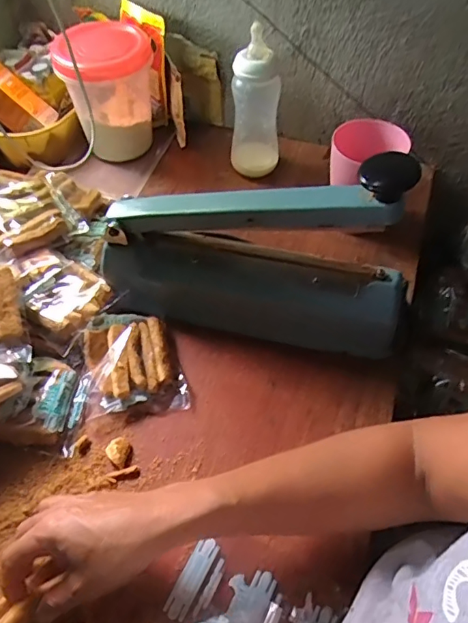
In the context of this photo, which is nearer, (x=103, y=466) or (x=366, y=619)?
(x=366, y=619)

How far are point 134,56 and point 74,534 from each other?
1.723 ft

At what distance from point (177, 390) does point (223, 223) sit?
0.538ft

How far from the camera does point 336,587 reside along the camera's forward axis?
38.3 cm

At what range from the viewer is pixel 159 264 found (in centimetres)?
49.6

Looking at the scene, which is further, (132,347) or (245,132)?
(245,132)

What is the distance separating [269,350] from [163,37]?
1.411 ft

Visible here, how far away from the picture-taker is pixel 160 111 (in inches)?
28.12

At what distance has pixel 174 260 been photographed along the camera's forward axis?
0.491m

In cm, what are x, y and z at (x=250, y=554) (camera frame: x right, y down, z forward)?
(1.3, 19.3, 39.5)

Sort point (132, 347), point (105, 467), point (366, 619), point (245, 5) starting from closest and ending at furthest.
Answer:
point (366, 619) < point (105, 467) < point (132, 347) < point (245, 5)

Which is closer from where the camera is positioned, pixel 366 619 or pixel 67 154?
pixel 366 619

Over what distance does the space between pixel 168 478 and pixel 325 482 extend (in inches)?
6.07

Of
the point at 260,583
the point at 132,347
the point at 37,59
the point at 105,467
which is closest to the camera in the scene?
the point at 260,583

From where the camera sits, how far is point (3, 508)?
1.374ft

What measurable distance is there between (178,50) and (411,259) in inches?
16.43

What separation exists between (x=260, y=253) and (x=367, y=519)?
249 millimetres

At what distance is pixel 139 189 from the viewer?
0.679m

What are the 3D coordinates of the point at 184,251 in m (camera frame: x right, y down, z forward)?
(-0.048, -0.059, 0.488)

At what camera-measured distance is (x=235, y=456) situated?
0.448 metres

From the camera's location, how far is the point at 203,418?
469 mm

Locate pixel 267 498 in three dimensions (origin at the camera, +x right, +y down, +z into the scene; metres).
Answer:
(0.022, 0.127, 0.338)

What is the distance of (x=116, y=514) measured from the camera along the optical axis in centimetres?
33.5
